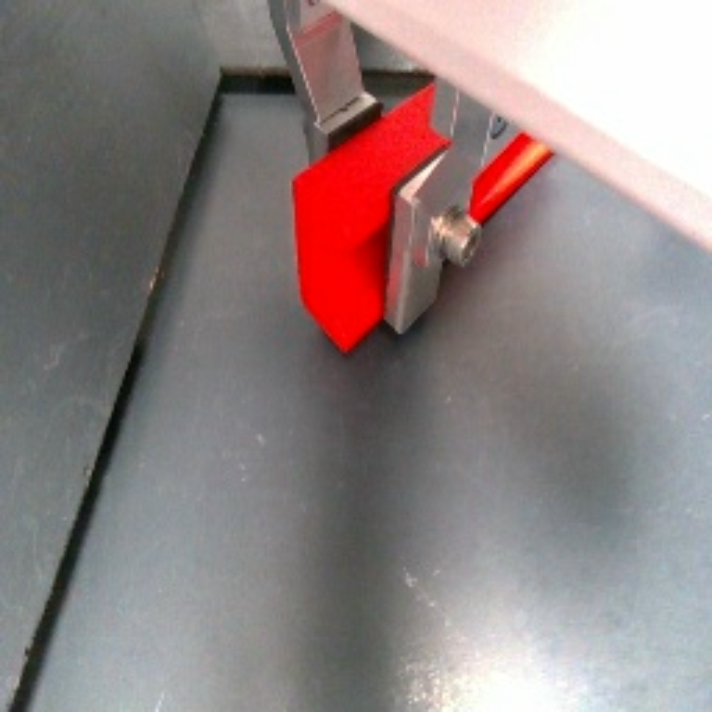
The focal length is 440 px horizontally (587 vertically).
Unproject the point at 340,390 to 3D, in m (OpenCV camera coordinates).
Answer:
(-0.002, 0.008, 0.139)

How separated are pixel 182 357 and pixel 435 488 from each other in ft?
0.287

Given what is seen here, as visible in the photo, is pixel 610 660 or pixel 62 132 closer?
pixel 610 660

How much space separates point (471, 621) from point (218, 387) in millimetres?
90

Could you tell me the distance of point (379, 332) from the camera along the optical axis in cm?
15.0

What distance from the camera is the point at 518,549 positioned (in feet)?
0.381

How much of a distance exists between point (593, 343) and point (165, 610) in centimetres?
14.4

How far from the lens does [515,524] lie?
0.119 m

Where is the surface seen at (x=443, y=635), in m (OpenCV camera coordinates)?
(0.024, 0.051, 0.107)

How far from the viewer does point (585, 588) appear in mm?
111

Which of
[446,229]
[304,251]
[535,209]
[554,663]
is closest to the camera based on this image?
[554,663]

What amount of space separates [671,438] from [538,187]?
9.1 cm

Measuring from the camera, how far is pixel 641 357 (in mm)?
143

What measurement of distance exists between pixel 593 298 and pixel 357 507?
10.3cm

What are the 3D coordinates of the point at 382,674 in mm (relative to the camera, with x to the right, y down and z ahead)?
(8, 56, 103)

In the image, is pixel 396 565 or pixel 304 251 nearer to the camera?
pixel 396 565

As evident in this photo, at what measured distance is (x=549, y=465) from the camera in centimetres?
12.7

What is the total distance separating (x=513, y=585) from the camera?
0.112m

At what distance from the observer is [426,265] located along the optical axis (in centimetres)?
13.6

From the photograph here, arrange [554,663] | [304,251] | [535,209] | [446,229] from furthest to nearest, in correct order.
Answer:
1. [535,209]
2. [304,251]
3. [446,229]
4. [554,663]

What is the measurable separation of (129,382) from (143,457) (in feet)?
0.075

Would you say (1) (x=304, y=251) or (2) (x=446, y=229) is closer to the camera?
(2) (x=446, y=229)

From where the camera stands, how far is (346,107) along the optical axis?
143 mm
